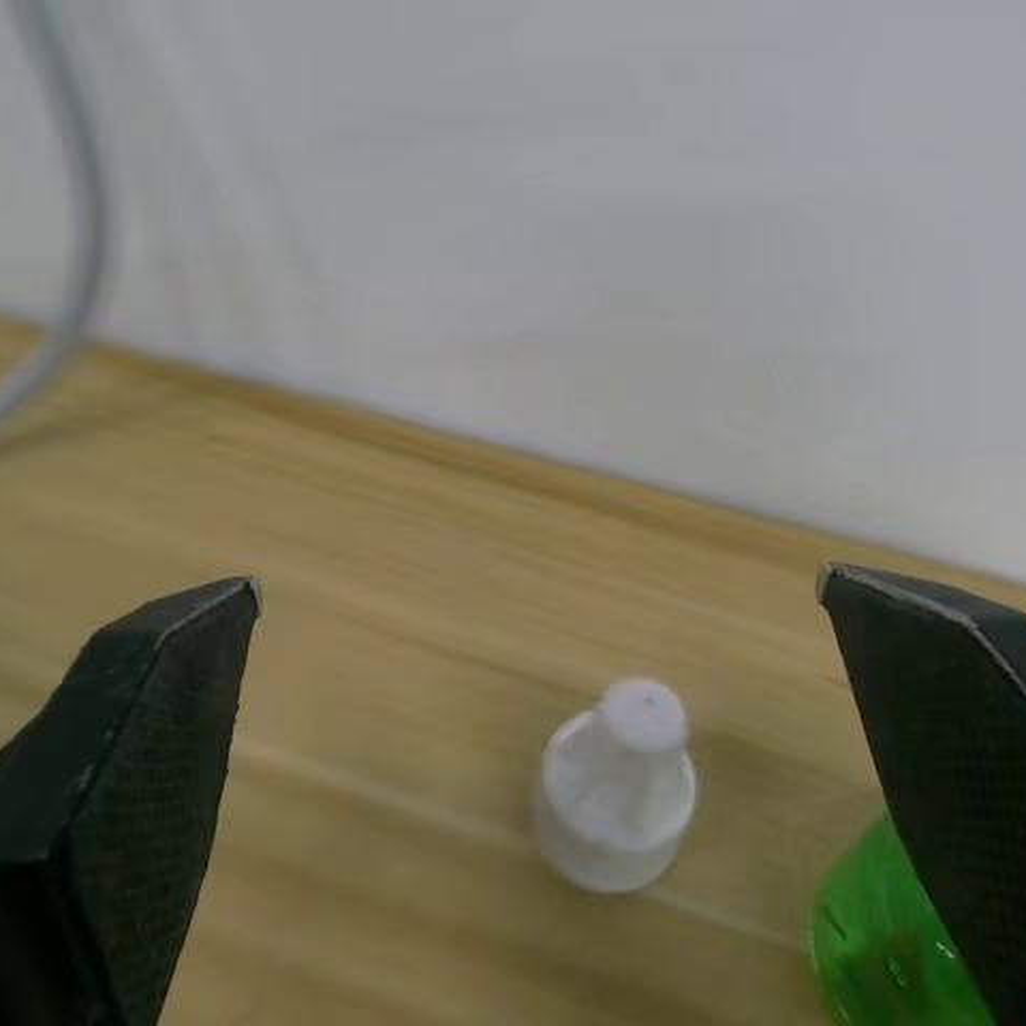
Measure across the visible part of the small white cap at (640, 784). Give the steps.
Actual size ≈ 2.6 cm
Edges: (539, 784), (697, 784)
Size in pixels = 697 - 539 = 158 px
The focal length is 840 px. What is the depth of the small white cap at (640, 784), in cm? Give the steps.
Distance = focal length · actual size / size in pixels = 840 · 2.6 / 158 = 13.8 cm
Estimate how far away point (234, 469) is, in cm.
21.8
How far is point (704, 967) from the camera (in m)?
0.141
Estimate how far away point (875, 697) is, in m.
0.089
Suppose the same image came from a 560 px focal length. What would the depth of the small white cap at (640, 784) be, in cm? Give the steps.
Distance = focal length · actual size / size in pixels = 560 · 2.6 / 158 = 9.2 cm
